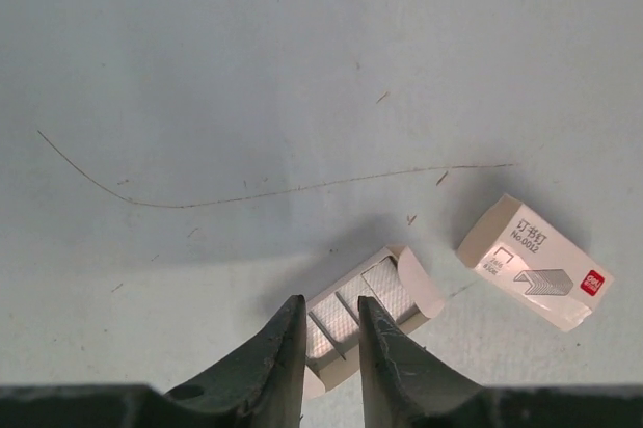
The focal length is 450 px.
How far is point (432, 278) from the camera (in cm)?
18.1
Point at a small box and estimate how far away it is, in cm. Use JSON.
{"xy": [515, 249], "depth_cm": 16.1}
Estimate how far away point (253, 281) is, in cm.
17.0
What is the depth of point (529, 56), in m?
0.161
